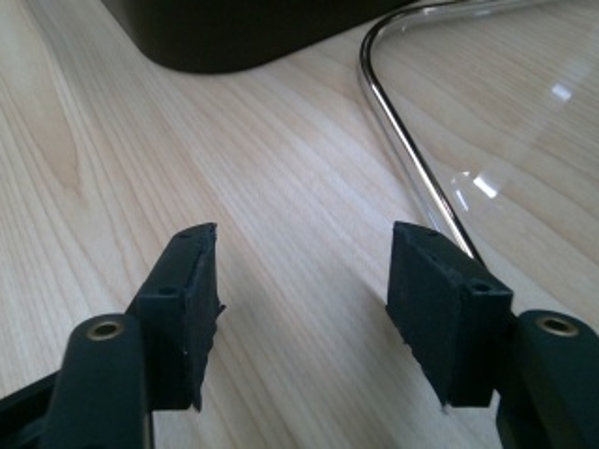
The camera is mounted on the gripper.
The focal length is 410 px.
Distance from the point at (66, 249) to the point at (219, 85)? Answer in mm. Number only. 86
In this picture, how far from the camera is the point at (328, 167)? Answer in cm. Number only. 13.9
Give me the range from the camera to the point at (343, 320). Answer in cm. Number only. 11.1
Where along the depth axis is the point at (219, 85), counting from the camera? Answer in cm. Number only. 16.2
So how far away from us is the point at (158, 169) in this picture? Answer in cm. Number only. 13.8
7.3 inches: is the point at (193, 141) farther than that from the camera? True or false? False.
